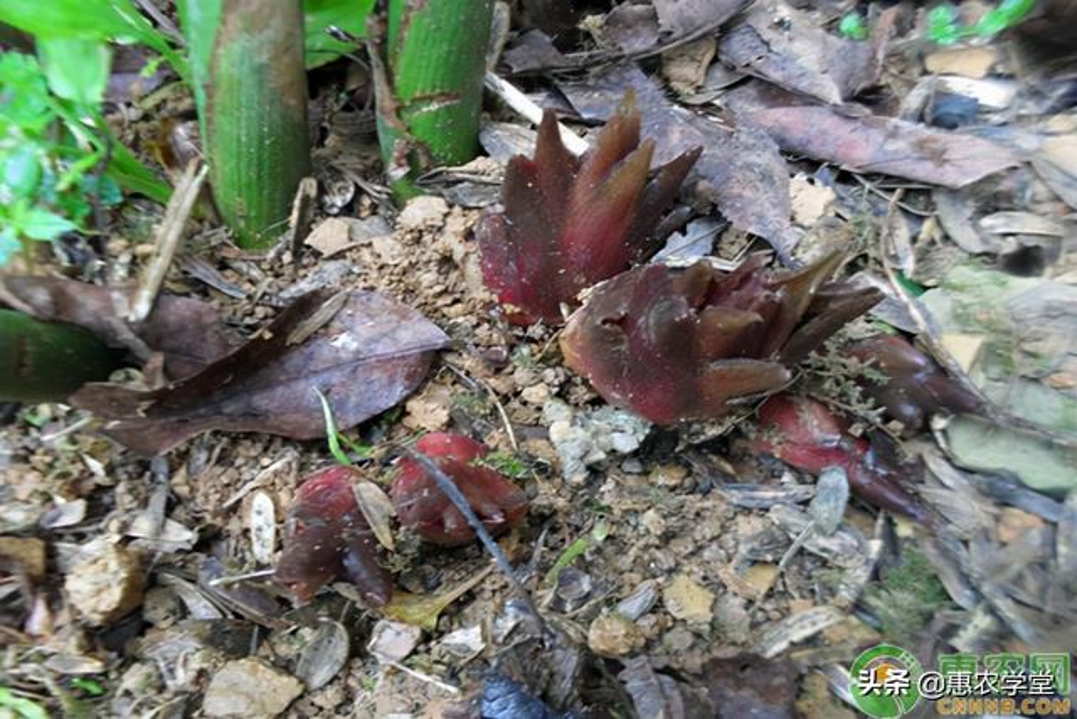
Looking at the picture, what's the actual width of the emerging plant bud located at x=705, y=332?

1.3 inches

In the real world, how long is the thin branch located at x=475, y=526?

1.8 inches.

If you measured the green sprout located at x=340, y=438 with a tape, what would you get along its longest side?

close to 0.7 inches

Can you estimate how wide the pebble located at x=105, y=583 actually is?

Roughly 0.6 inches.

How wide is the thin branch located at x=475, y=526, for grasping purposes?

Best guess: 0.1 inches.

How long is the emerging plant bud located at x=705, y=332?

Best guess, 2.6 inches.

